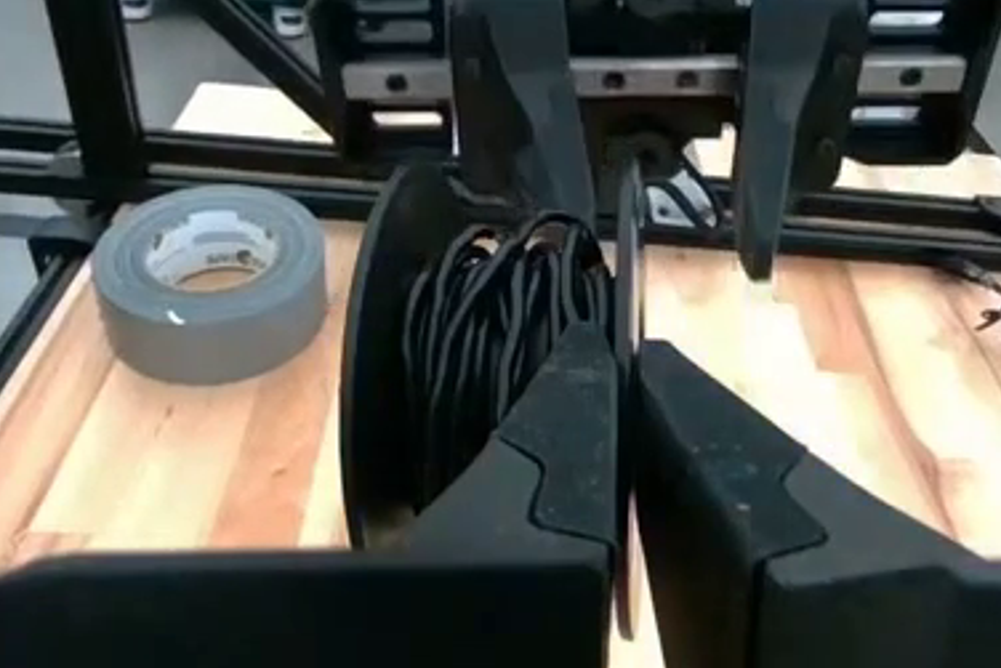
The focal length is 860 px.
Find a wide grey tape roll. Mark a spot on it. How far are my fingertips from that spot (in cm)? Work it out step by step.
Where the fingertips would meet: at (625, 370), depth ~ 10.9 cm
Wide grey tape roll: at (193, 336), depth ~ 47.7 cm
Ahead = object depth - fingertip depth = 47.7 - 10.9 = 36.8 cm
Right of the fingertips ~ -20.4 cm
Down from the fingertips ~ 4.4 cm
Total distance = sqrt(ahead**2 + right**2 + down**2) = sqrt(36.8**2 + (-20.4)**2 + 4.4**2) = 42.3 cm
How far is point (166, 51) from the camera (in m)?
2.29
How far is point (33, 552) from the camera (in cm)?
40.8
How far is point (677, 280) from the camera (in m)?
0.62
